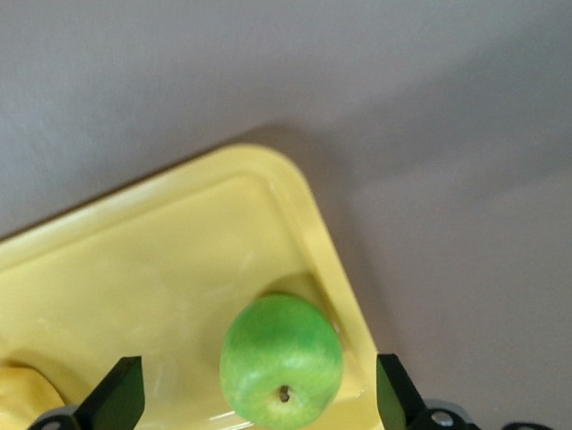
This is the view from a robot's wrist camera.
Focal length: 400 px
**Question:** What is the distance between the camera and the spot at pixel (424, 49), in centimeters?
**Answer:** Approx. 21.7 centimeters.

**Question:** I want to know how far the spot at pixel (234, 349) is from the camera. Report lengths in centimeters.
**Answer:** Approx. 24.1 centimeters.

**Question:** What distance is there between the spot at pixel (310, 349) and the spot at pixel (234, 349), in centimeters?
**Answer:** Approx. 4.6 centimeters.

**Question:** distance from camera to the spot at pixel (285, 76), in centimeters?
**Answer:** Approx. 22.5 centimeters.

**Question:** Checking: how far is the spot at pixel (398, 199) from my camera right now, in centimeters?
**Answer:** Approx. 25.6 centimeters.

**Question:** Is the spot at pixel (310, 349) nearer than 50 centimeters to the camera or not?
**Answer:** Yes.

